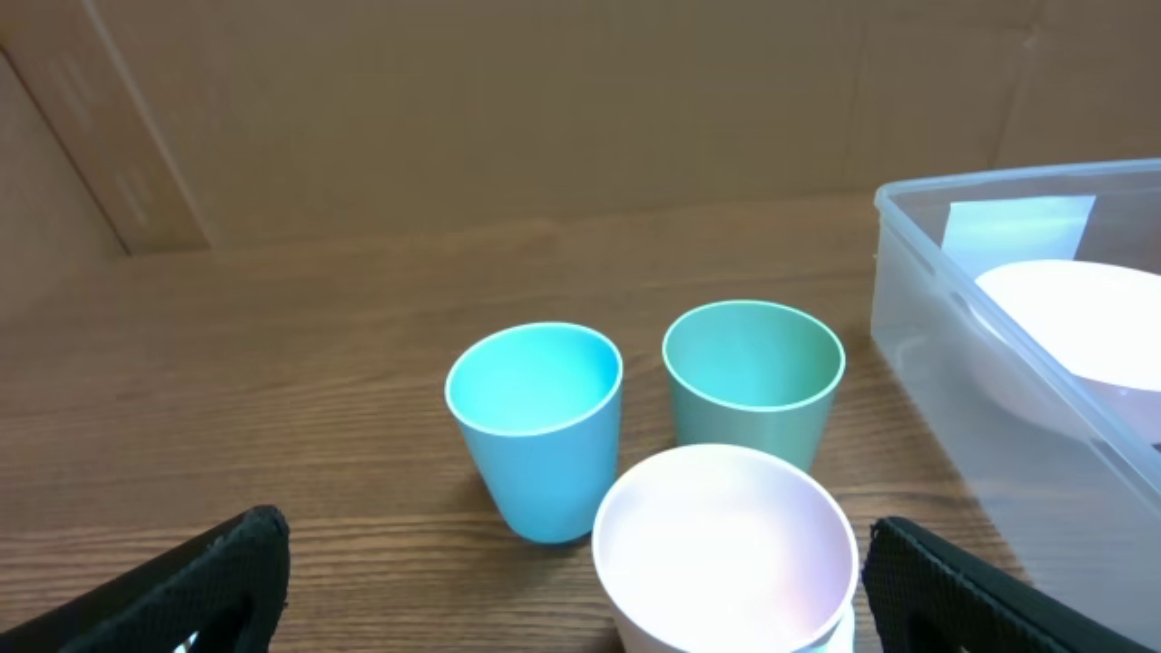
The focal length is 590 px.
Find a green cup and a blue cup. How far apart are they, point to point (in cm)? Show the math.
Green cup: at (755, 360), depth: about 29.4 cm
Blue cup: at (534, 380), depth: about 29.0 cm
Offset in the image plane: about 11.0 cm
Depth offset = 29.4 - 29.0 = 0.4 cm
Total distance = sqrt(offset in the image plane^2 + depth offset^2) = sqrt(11.0^2 + 0.4^2) = 11.0 cm
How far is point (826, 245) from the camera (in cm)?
49.6
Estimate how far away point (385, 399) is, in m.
0.380
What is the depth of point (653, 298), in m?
0.453
